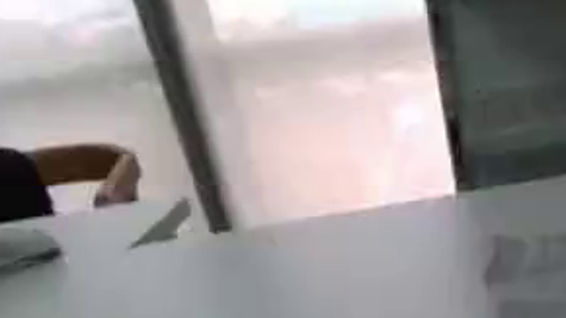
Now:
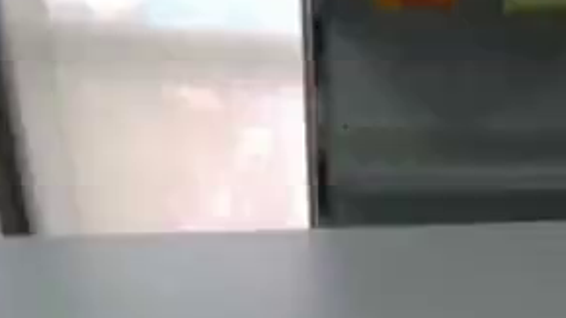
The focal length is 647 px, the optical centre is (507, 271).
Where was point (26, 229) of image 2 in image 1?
[225, 224]
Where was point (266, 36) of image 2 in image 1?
[403, 20]
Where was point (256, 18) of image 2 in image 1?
[386, 3]
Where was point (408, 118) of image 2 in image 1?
[536, 73]
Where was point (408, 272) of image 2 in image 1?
[529, 224]
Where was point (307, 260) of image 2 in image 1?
[441, 224]
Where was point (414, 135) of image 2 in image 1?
[543, 89]
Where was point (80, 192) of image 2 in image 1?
[265, 187]
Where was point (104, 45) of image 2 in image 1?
[265, 55]
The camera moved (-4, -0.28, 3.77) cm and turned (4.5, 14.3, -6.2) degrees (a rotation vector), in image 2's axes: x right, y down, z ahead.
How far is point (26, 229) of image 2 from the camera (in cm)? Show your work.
Same point in image 1: (225, 224)
Lens distortion: too large to triangulate
Estimated depth ≈ 155.1 cm
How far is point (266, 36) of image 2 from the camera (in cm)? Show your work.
Same point in image 1: (403, 20)
Lens distortion: small
Corrected for the turn = (403, 20) rotated by (-4.5, -14.3, 6.2) degrees = (260, 43)
Disparity in y = 43 - 36 = 7 px, too small to triangulate
Estimated depth ≈ 152.4 cm
